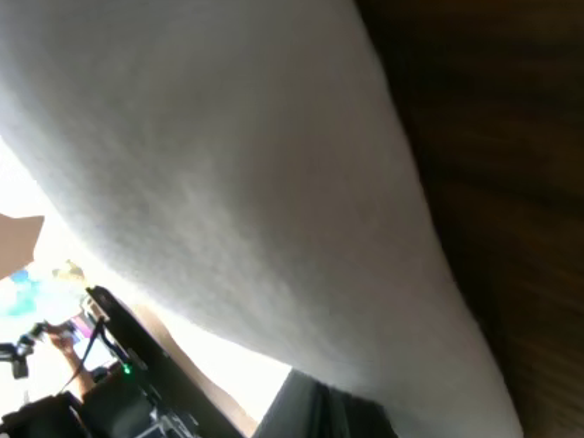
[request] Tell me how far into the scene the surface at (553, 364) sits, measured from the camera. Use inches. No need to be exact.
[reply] Estimated at 2 inches.
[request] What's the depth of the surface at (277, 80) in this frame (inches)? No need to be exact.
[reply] 2 inches, roughly.
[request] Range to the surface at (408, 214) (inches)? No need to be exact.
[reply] Maybe 2 inches.
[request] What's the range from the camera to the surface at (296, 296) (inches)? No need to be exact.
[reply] About 2 inches from the camera.
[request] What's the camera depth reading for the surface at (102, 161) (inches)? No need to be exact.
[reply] About 2 inches.
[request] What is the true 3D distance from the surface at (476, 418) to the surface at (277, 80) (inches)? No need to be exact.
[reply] I'd say 2 inches.
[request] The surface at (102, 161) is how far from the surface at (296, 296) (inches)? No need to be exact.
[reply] Best guess: 1 inch.
